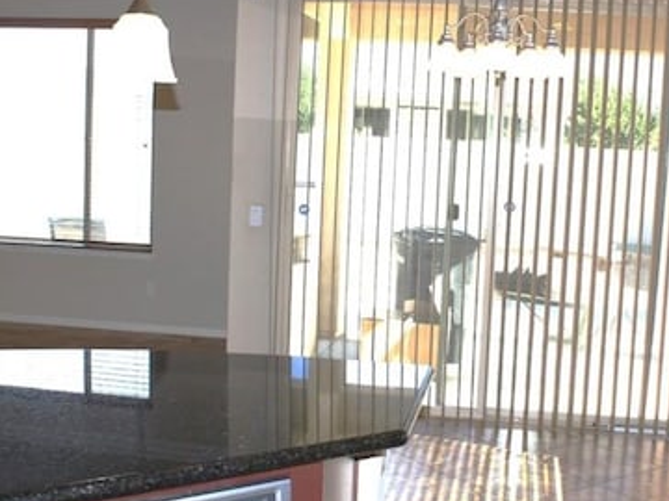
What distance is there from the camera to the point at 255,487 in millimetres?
1869

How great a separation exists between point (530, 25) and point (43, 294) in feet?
15.7

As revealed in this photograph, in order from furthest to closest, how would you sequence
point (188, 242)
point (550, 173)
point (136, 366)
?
1. point (188, 242)
2. point (550, 173)
3. point (136, 366)

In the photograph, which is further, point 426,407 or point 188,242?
point 188,242

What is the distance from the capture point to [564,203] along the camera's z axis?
525cm

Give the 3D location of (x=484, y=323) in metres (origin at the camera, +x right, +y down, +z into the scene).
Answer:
(0.85, 0.41, 5.41)

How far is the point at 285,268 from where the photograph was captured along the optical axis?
221 inches

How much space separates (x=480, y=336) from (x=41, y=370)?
11.0 feet

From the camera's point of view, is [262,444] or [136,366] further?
[136,366]

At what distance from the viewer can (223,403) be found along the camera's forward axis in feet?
7.19

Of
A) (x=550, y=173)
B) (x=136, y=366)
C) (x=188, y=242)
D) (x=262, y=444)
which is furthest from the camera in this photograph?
(x=188, y=242)

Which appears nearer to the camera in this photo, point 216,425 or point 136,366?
point 216,425

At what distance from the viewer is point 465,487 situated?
433 cm

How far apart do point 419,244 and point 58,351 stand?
3042 mm

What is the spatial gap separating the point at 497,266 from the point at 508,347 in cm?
47

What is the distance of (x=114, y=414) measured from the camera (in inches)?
82.1

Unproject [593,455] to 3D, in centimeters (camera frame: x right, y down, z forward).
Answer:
(133, 105, 484)

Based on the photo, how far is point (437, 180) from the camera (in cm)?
539

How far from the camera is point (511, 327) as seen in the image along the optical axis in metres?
5.37

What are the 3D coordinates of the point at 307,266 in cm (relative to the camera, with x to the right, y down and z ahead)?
(-15, 9, 561)

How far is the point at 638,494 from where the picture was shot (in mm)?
4241

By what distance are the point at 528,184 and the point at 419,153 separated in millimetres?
632

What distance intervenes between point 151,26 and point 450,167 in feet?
10.2
